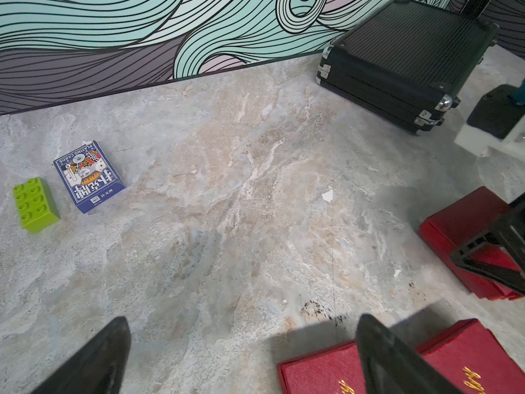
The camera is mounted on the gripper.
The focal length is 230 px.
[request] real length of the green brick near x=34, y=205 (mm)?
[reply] Looks like 68 mm.
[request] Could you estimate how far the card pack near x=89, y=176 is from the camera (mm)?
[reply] Around 309 mm.
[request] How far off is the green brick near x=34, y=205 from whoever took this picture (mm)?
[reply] Maybe 288 mm.
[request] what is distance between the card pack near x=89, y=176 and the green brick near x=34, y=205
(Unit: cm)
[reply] Around 6.7 cm.
